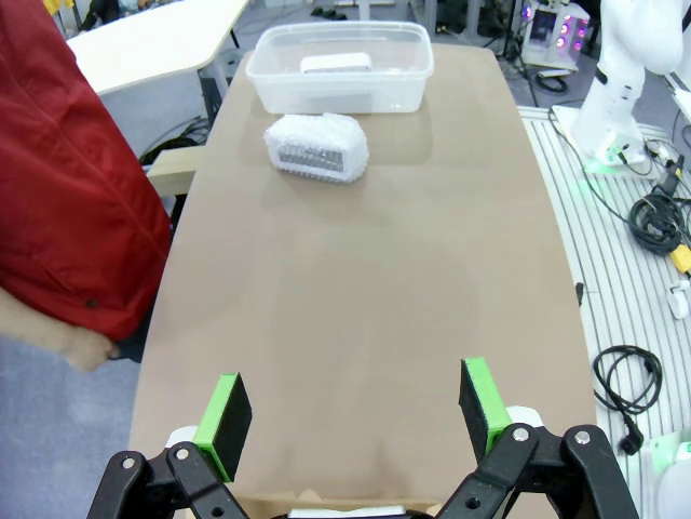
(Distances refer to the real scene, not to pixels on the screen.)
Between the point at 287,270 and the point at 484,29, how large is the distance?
2.695 metres

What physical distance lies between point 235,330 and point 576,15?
8.973 feet

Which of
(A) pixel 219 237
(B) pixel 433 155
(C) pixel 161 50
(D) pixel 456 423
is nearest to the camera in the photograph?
(D) pixel 456 423

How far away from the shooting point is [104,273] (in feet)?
1.909

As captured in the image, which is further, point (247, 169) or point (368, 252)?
point (247, 169)

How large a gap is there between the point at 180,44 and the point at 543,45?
7.844 feet

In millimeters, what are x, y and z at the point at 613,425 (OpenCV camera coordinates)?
(437, 263, 506)

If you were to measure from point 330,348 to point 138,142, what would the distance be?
2.170m

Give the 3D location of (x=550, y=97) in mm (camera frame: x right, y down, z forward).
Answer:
(1248, -1039, 2059)

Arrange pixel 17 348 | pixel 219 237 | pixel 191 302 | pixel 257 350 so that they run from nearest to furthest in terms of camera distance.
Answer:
pixel 257 350, pixel 191 302, pixel 219 237, pixel 17 348

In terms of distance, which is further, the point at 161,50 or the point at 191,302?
the point at 161,50

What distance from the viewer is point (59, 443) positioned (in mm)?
1274

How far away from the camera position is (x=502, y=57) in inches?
87.80

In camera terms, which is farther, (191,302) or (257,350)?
(191,302)

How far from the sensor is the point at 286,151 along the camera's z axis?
576 mm

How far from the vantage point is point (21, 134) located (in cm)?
38.5

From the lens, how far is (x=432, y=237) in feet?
1.804

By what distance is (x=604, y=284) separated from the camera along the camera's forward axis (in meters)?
0.637

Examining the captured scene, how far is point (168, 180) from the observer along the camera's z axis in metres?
1.596

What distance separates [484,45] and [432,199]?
2.266 meters

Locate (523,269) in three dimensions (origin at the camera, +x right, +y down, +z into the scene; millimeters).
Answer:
(246, 5, 517)

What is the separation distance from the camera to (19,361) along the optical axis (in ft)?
4.809

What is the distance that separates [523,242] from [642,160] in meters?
0.580
